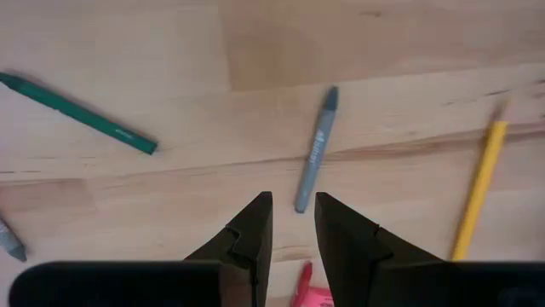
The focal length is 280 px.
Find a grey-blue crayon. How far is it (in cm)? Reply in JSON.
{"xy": [326, 118], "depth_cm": 17.0}
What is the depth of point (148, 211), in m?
0.197
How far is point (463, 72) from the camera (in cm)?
16.5
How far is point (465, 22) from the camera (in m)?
0.153
